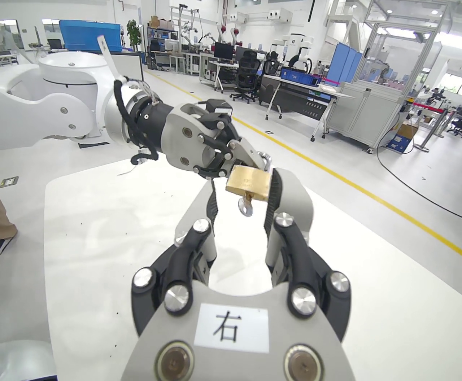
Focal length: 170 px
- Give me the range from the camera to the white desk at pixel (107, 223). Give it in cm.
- The depth is 35.1 centimeters.
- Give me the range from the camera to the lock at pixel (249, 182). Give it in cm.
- The depth is 18.6 centimeters.
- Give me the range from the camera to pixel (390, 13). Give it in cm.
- The depth is 218.2 centimeters.
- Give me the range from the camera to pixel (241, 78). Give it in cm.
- The depth is 442.3 centimeters.
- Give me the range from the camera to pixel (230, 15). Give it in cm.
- The depth is 581.0 centimeters.
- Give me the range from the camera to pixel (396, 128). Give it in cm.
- The depth is 267.6 centimeters.
